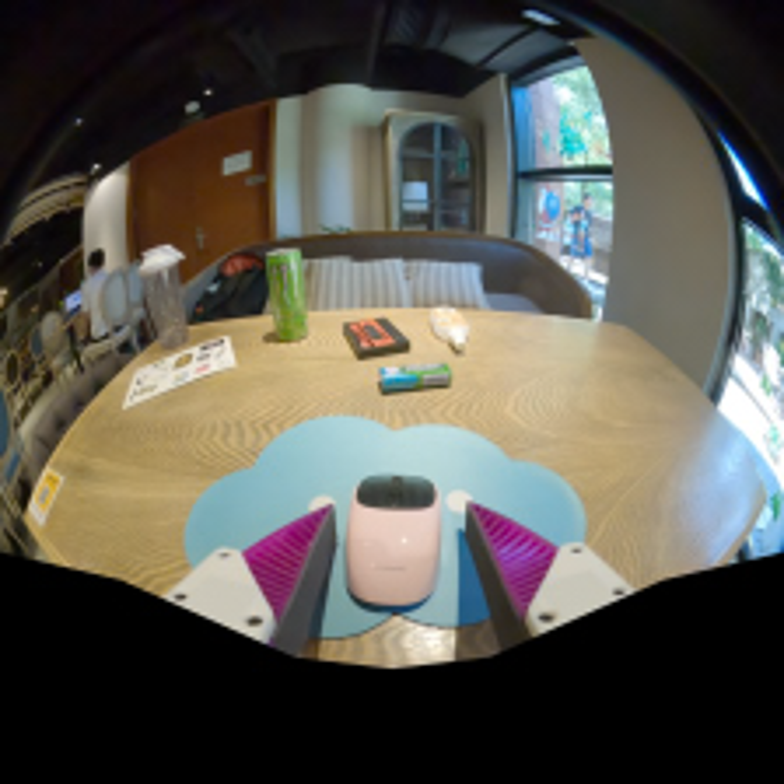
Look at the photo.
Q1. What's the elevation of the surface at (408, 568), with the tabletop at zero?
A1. 4 cm

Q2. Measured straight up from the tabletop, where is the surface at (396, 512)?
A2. 4 cm

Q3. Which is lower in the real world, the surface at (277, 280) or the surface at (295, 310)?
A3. the surface at (295, 310)

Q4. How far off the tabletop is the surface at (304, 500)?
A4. 0 cm

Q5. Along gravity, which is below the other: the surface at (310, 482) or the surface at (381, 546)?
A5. the surface at (310, 482)

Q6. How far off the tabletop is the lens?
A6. 20 cm

